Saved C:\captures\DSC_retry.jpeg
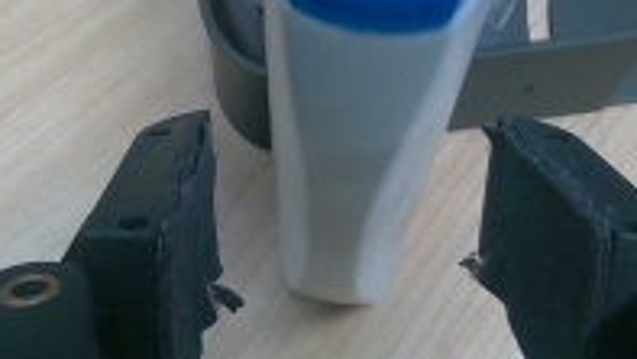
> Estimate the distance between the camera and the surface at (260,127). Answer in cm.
21.4
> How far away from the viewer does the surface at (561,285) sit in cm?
8.5
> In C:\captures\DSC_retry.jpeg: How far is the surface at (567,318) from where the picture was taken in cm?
8.4
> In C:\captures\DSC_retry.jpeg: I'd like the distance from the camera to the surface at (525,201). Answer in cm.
9.4
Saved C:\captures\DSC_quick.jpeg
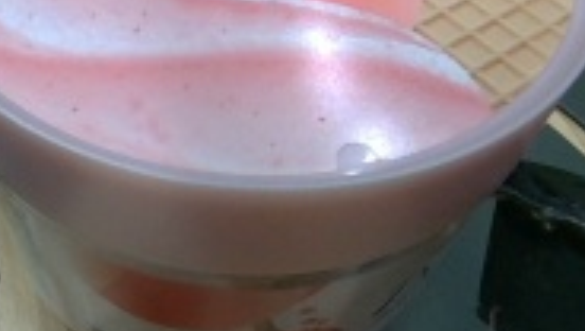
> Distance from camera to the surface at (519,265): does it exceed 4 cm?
Yes.
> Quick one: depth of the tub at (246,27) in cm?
7.5
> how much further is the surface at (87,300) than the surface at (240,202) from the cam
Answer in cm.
2.9
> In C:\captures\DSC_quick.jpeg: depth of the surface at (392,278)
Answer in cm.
9.1
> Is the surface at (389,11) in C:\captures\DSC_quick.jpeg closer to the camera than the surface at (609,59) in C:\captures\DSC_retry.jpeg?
Yes.
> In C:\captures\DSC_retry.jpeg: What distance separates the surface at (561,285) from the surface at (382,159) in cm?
3.2
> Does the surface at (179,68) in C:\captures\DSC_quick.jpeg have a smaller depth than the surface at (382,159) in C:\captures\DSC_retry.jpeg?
Yes.
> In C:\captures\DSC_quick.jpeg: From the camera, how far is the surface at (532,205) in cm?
8.9
